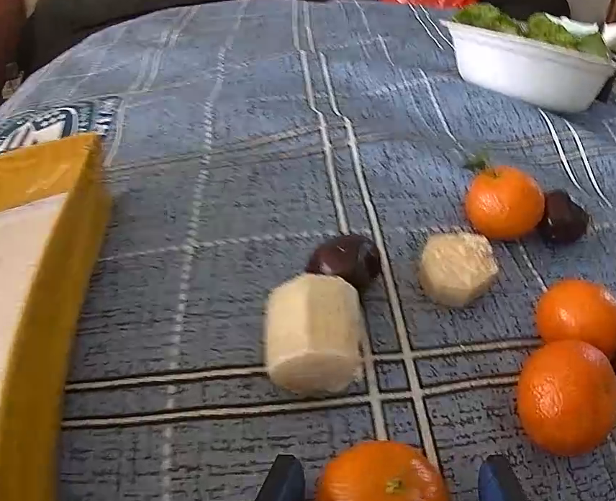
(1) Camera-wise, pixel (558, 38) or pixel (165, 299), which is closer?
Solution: pixel (165, 299)
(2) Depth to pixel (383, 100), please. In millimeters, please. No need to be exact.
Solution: 309mm
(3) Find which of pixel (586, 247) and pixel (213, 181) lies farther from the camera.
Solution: pixel (213, 181)
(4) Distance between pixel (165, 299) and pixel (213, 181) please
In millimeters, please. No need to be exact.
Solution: 87mm
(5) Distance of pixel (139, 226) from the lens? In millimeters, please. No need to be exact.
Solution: 218mm
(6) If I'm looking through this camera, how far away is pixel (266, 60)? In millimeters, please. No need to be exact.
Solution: 363mm
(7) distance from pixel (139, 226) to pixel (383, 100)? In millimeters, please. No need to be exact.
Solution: 191mm
